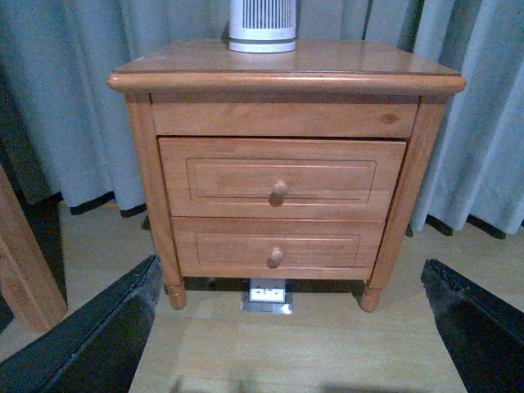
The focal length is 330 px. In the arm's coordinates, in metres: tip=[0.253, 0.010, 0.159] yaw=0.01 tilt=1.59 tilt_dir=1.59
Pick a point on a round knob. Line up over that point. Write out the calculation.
Round knob: pixel (280, 188)
Going straight down, the gripper lands: below the image
Error right in the image ≈ 0.025 m
Error up in the image ≈ 0.372 m
Image right, in the arm's axes = (cos(yaw), sin(yaw)) = (cos(0.01), sin(0.01)) = (1.000, 0.010)
Image up, in the arm's axes = (-sin(yaw), cos(yaw)) = (-0.010, 1.000)
Move = error right · image right + error up · image up = 0.025 · (1.000, 0.010) + 0.372 · (-0.010, 1.000) = (0.021, 0.372) m
New position = tip + move = (0.253, 0.010) + (0.021, 0.372) = (0.274, 0.382) m
Length of the move = √(0.021² + 0.372²) = 0.373 m
Already lined up (within 0.02 m)? 0.373 ≥ 0.02, so no
